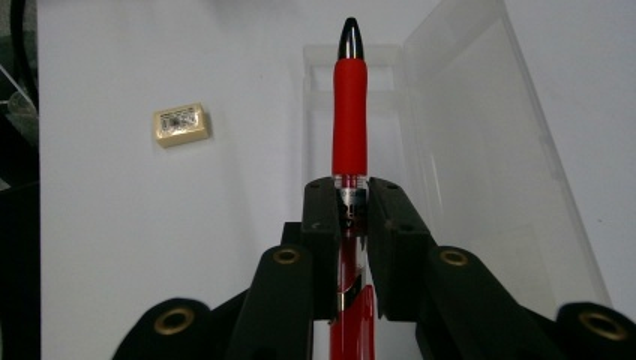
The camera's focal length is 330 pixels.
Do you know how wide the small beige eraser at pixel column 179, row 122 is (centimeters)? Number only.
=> 2.3
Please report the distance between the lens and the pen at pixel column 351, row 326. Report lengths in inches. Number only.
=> 3.4
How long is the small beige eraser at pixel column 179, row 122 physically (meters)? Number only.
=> 0.033
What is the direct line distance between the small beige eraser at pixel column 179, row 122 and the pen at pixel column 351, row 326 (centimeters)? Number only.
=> 18.2
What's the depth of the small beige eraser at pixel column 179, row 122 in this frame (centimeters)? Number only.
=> 21.6
